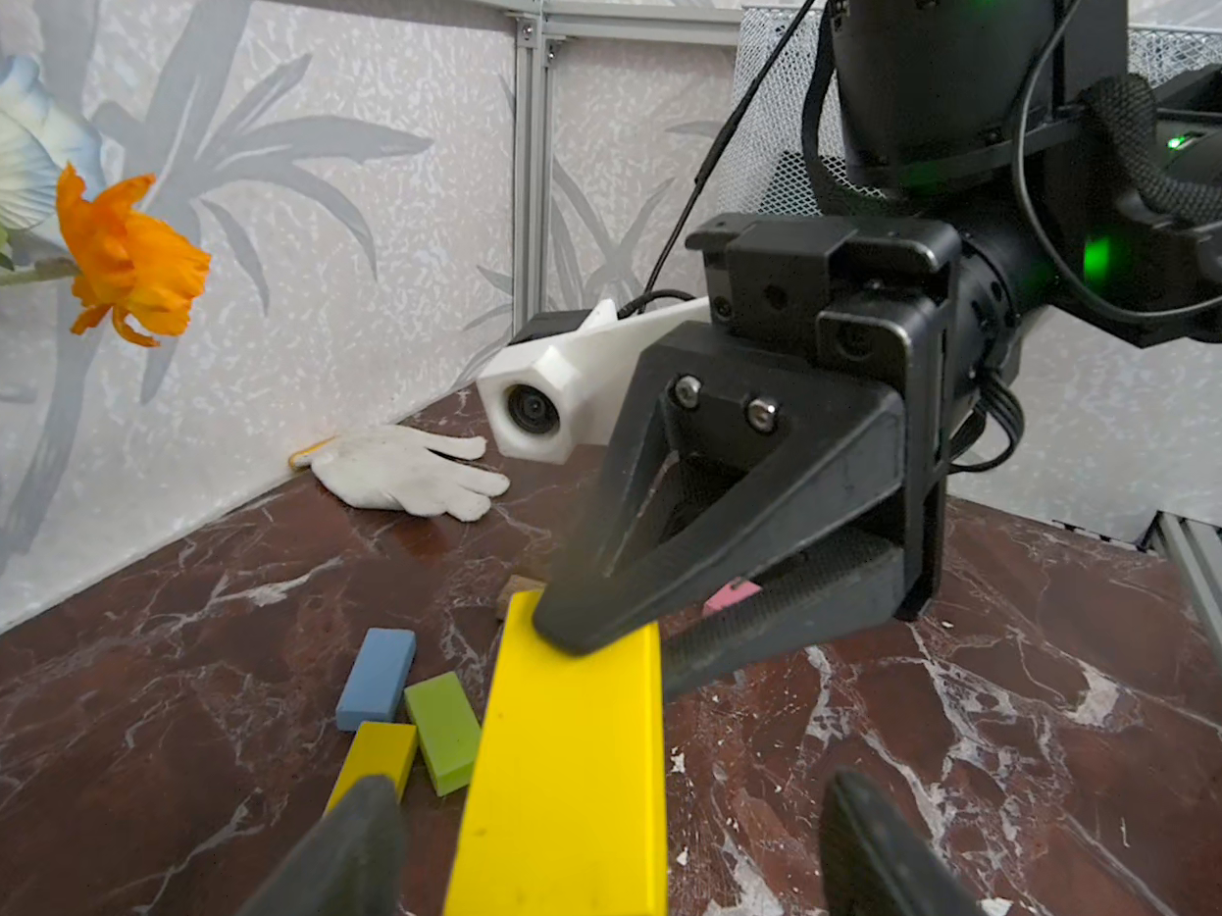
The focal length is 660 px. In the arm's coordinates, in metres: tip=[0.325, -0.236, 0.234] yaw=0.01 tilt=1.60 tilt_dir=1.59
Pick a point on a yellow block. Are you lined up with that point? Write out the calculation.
Yellow block: pixel (559, 870)
Where the gripper would land if lowered vertically: (612, 806)
Offset right in the picture ≈ -0.007 m
Offset up in the picture ≈ -0.007 m
Picture right, in the arm's axes = (cos(yaw), sin(yaw)) = (cos(0.01), sin(0.01)) = (1.000, 0.010)
Picture up, in the arm's axes = (-sin(yaw), cos(yaw)) = (-0.010, 1.000)
Move = offset right × picture right + offset up × picture up = -0.007 × (1.000, 0.010) + (-0.007) × (-0.010, 1.000) = (-0.007, -0.007) m
Target = tip + move = (0.325, -0.236) + (-0.007, -0.007) = (0.318, -0.243) m
Distance to move = √((-0.007)² + (-0.007)²) = 0.010 m
Lined up (within 0.02 m)? 0.010 < 0.02, so yes
